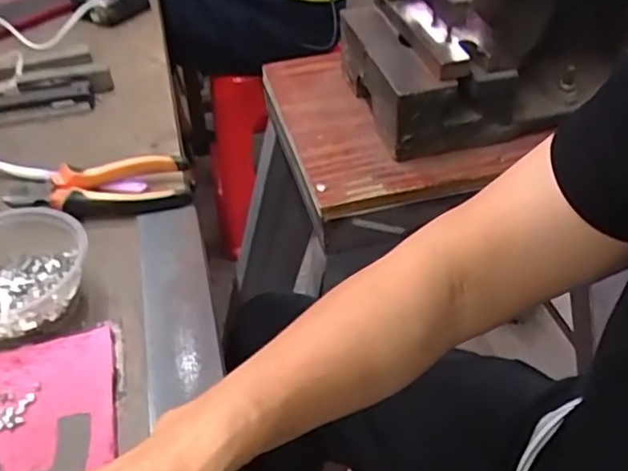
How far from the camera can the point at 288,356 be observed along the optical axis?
348 mm

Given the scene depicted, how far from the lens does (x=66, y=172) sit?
0.546 metres

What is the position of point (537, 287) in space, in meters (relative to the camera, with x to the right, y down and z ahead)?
(0.136, 0.032, 0.374)

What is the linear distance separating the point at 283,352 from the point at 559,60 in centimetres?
47.7

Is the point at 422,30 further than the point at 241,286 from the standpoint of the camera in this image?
No

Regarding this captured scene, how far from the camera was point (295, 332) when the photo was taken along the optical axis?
370 mm

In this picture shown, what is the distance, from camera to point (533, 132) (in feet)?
2.168

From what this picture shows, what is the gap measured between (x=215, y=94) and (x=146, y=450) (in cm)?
109.5

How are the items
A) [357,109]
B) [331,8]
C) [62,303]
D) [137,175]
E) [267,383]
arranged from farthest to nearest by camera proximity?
[331,8] > [357,109] > [137,175] > [62,303] > [267,383]

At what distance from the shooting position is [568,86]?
0.663 meters

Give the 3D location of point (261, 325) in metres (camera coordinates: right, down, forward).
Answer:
(-0.055, 0.095, 0.657)

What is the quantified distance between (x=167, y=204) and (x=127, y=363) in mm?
159

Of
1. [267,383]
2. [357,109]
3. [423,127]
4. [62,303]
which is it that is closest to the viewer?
[267,383]

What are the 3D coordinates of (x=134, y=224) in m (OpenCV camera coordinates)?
(-0.151, -0.009, 0.528)

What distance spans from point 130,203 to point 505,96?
381 millimetres

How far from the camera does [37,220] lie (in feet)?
1.552

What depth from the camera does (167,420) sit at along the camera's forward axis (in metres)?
0.321

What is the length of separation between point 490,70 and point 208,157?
4.015 feet

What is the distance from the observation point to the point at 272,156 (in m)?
0.853

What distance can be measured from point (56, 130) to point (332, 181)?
0.285 metres

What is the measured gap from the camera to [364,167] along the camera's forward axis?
63.9cm

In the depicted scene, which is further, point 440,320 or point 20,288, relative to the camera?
point 20,288

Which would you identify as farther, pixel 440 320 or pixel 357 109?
pixel 357 109
